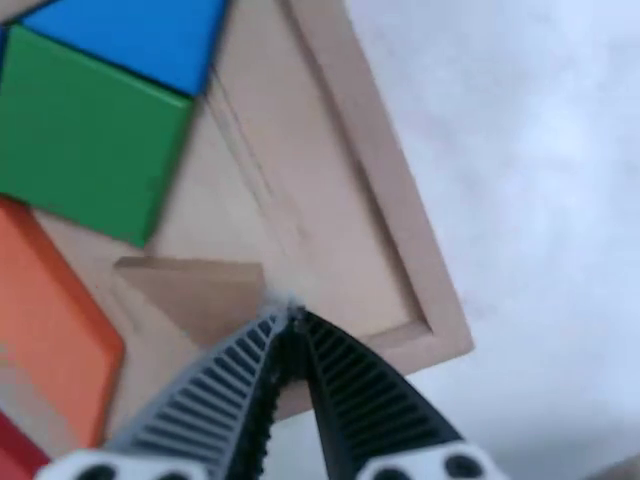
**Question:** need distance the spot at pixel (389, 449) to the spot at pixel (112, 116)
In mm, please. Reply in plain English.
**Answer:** The Euclidean distance from the spot at pixel (389, 449) to the spot at pixel (112, 116) measures 86 mm.

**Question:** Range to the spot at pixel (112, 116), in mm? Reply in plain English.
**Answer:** The z-distance from the camera to the spot at pixel (112, 116) is 96 mm.

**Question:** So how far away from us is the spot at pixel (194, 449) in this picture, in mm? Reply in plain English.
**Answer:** In camera coordinates, the spot at pixel (194, 449) has a depth of 80 mm.

